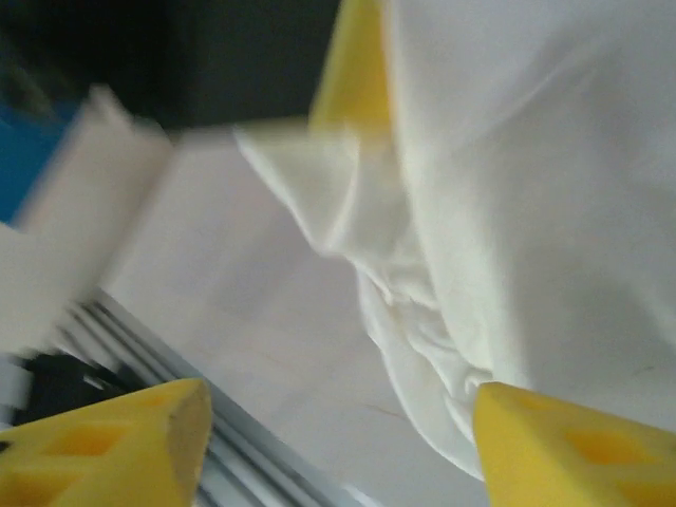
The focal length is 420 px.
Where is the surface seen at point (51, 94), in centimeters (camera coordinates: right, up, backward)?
(-6.7, 3.7, -9.7)

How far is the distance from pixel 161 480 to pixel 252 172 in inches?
19.62

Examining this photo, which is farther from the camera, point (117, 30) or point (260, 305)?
point (260, 305)

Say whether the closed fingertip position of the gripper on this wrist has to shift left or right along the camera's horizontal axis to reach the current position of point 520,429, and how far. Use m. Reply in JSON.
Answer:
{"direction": "right", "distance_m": 0.032}

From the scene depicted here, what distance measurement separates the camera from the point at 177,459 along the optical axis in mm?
80

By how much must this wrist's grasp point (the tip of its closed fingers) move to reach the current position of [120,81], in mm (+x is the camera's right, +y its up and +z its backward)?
(-57, 78, -13)

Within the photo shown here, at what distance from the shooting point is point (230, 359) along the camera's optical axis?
1.413ft

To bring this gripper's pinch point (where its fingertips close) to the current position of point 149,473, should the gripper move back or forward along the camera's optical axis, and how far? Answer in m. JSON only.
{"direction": "back", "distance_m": 0.025}

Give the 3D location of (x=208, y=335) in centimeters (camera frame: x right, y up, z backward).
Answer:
(-14.3, -9.2, -46.6)

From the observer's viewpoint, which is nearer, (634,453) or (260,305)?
(634,453)

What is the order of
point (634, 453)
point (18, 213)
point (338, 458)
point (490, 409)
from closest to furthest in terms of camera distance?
point (634, 453) → point (490, 409) → point (338, 458) → point (18, 213)

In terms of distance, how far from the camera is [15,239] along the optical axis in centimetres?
59.1

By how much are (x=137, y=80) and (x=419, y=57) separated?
2.85 inches

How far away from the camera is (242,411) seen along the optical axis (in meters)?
0.395

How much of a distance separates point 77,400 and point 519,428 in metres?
0.428

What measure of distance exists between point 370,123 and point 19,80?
0.079 m

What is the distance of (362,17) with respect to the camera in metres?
0.089

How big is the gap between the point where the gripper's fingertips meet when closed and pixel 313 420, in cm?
27.8

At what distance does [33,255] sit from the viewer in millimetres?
613

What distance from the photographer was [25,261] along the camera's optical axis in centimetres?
60.9

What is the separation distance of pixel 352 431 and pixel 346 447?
0.49 inches

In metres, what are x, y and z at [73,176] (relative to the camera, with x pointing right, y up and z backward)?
(-0.397, 0.116, -0.623)

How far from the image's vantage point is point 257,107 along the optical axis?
9.9 centimetres

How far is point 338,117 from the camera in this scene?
0.097 metres

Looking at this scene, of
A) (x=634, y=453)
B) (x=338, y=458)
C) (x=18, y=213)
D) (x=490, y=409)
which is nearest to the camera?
(x=634, y=453)

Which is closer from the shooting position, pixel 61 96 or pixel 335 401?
pixel 61 96

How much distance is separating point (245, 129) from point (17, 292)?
2.259 feet
